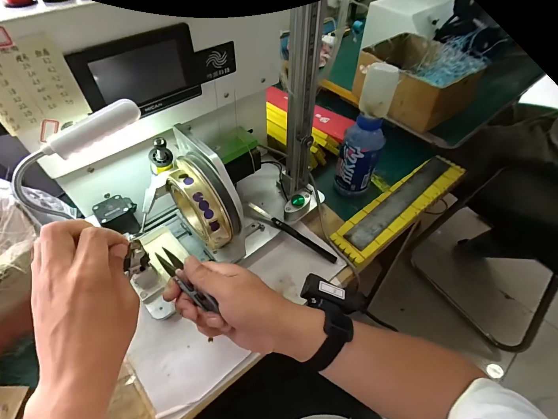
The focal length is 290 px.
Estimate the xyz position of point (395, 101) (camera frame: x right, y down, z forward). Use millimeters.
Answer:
(232, -214, 585)

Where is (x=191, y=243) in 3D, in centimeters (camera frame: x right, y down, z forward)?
(-14.2, 5.5, 47.7)

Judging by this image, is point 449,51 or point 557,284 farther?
point 557,284

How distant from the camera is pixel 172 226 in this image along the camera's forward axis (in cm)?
48.9

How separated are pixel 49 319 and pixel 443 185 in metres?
0.636

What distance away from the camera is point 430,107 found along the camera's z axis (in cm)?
52.5

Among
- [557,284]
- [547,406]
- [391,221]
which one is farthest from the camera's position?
[547,406]

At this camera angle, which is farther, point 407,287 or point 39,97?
point 407,287

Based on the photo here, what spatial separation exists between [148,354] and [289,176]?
0.343 m

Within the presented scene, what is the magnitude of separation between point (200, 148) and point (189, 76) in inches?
3.94

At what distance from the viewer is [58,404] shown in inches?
9.30

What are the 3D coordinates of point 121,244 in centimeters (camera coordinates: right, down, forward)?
(-17.2, 3.9, 32.0)

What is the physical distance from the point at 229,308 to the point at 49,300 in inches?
6.22

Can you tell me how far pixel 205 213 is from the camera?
33.2cm

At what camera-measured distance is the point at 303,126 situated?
0.458 meters

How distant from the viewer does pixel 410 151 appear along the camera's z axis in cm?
64.2

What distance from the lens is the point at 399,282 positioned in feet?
3.911

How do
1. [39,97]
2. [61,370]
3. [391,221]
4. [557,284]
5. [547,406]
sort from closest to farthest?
[61,370]
[39,97]
[391,221]
[557,284]
[547,406]

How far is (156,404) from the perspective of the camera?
35.5cm

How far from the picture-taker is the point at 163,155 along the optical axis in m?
0.355

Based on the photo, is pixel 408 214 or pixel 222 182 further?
pixel 408 214

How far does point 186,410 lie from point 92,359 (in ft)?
0.540

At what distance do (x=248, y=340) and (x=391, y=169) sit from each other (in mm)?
472
